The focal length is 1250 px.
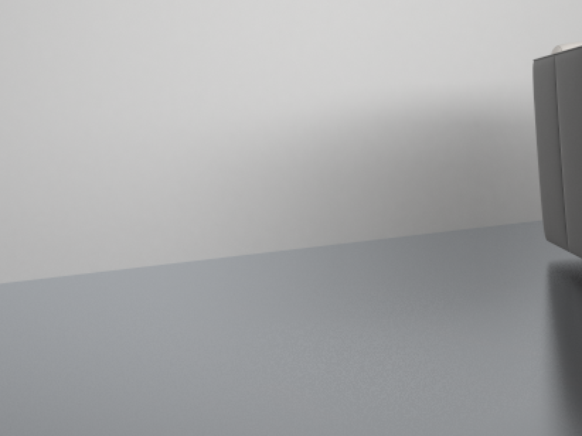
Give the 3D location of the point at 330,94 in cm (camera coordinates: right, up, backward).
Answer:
(16, 50, -504)

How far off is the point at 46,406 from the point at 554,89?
2.01 meters

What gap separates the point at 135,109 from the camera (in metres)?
4.73

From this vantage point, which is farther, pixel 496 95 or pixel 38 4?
pixel 496 95

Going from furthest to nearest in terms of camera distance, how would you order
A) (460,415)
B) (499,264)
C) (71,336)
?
1. (499,264)
2. (71,336)
3. (460,415)

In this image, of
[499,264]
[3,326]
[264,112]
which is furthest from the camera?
[264,112]

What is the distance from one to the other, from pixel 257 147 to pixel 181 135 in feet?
1.03

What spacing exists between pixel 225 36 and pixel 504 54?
129 centimetres

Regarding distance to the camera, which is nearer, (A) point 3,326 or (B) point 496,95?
(A) point 3,326

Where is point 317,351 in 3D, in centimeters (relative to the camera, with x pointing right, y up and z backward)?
(6, -29, -275)

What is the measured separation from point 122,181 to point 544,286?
187cm

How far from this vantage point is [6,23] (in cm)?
453

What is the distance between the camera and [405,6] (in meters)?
5.16

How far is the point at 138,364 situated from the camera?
2767mm

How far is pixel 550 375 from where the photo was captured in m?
2.32

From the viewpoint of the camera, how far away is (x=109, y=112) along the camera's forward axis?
4693mm

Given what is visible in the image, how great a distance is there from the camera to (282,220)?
4.98 metres

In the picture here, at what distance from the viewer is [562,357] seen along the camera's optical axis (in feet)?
8.13

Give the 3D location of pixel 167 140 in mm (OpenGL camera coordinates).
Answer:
(-469, 297, -4784)

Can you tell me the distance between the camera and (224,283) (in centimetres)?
407

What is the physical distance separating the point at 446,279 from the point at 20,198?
5.52ft

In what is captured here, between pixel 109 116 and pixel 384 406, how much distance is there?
2.74 m
